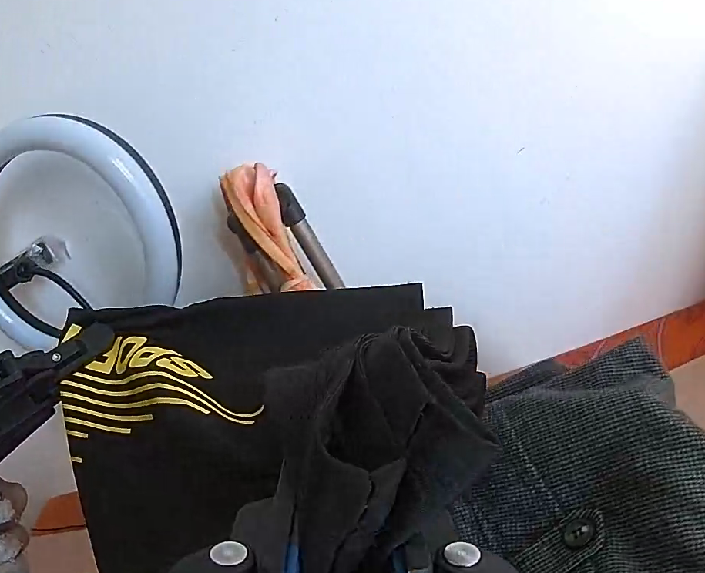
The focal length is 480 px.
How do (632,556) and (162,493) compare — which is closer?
(632,556)

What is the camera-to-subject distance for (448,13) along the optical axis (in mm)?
351

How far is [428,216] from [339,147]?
0.106m

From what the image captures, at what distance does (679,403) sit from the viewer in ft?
1.208

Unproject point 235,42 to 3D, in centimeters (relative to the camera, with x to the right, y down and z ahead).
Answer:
(-9.9, -21.6, 36.7)

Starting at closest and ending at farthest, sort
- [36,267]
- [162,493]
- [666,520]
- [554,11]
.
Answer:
1. [666,520]
2. [162,493]
3. [554,11]
4. [36,267]

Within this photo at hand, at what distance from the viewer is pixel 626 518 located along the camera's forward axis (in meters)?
0.190

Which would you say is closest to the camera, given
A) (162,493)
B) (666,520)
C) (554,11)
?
(666,520)

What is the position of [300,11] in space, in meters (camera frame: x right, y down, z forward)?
(-0.042, -0.237, 0.354)

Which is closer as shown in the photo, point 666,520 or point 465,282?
point 666,520

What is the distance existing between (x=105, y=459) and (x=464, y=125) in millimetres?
381

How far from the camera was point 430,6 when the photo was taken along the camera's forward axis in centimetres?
34.9

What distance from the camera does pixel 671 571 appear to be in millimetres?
150

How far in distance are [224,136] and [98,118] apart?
0.135m

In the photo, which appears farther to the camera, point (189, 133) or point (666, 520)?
point (189, 133)

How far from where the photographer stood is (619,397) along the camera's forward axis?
0.235 metres

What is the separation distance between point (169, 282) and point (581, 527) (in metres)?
0.354

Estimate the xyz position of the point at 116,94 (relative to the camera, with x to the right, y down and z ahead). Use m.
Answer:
(-0.221, -0.190, 0.385)

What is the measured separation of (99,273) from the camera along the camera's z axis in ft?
1.552

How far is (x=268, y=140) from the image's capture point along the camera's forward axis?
1.347ft

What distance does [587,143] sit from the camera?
39.7cm

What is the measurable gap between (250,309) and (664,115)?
42.8cm

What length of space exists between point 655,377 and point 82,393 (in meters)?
0.354
